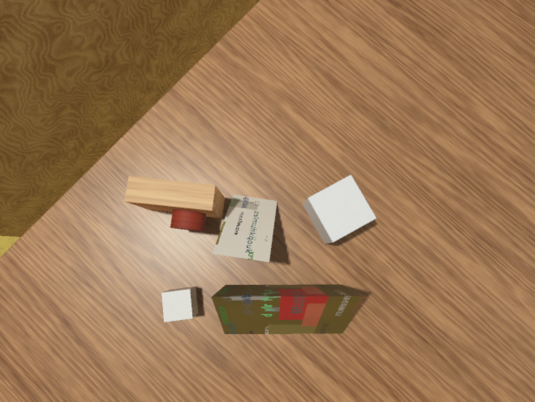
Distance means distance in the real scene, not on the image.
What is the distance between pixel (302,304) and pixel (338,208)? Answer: 3.9 inches.
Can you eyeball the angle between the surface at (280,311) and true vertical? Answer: 28°.
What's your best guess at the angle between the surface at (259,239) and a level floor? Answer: 52°.
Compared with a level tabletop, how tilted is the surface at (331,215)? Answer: 0°.
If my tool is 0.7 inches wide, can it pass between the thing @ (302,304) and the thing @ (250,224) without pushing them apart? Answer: Yes.
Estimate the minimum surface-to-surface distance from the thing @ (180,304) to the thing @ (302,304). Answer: 1.1 inches.
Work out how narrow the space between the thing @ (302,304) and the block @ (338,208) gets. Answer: 1.7 inches.
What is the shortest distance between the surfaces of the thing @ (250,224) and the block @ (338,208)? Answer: 1.1 inches.
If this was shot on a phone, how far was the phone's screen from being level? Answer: 8°.
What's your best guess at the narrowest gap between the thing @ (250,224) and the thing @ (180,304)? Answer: 1.8 inches.
